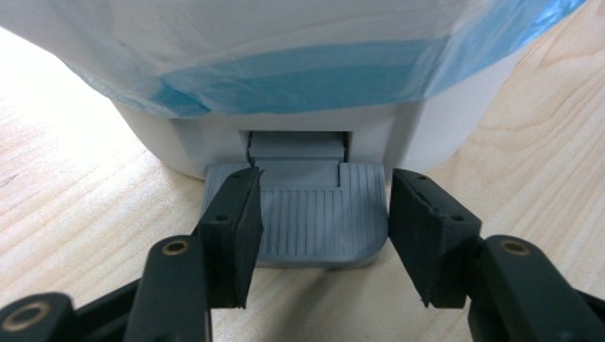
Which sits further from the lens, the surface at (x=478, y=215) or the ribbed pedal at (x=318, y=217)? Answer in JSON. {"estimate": "surface at (x=478, y=215)"}
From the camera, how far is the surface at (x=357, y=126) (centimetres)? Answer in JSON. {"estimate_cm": 9.4}
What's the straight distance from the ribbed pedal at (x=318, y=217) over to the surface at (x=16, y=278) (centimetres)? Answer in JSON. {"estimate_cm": 11.5}
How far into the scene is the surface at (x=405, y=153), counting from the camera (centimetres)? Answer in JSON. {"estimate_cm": 10.2}
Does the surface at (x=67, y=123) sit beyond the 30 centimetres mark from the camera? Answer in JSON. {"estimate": false}
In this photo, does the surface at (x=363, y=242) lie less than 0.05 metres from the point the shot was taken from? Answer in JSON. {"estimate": false}
